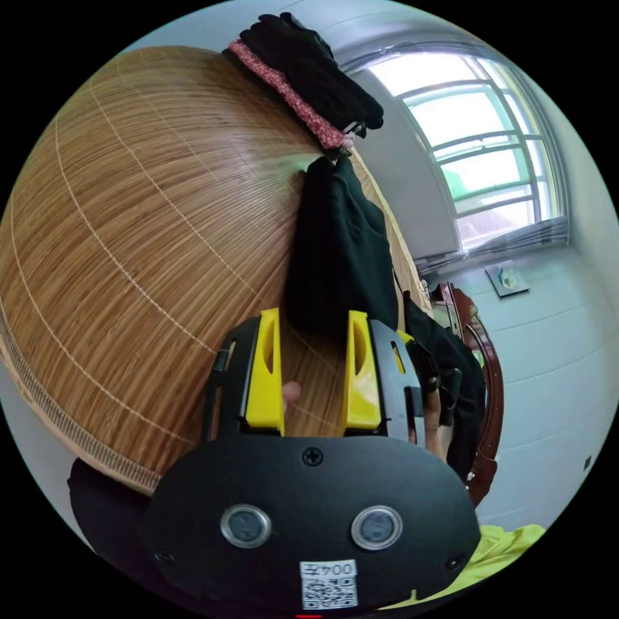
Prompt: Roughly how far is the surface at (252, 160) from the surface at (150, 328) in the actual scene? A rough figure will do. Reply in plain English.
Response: Roughly 24 cm in a straight line.

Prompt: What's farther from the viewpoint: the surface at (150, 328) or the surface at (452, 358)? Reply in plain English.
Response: The surface at (452, 358), by depth.

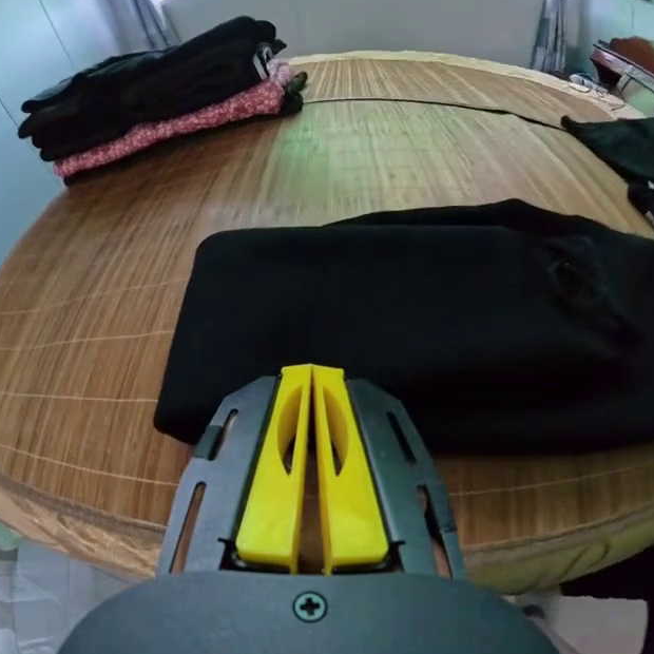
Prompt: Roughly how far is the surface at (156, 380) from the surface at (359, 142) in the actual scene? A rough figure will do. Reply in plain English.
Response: Roughly 41 cm in a straight line.

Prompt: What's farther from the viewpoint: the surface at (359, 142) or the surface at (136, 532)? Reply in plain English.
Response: The surface at (359, 142), by depth.

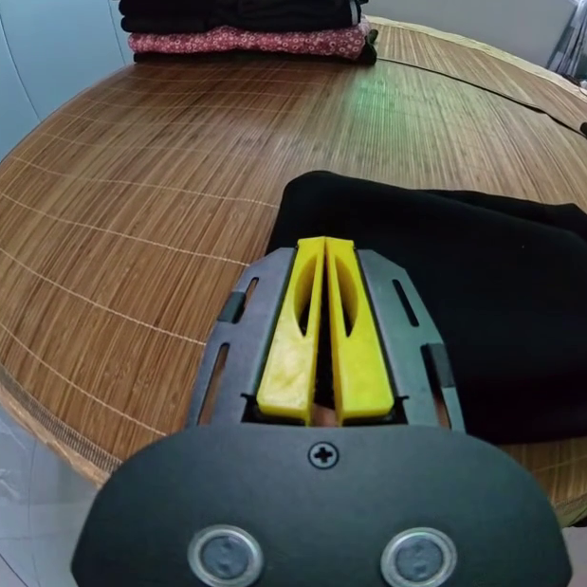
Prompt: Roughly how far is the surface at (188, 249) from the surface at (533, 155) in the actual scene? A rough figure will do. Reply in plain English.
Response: Roughly 49 cm in a straight line.

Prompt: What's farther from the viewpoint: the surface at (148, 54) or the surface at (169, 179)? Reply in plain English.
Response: The surface at (148, 54), by depth.

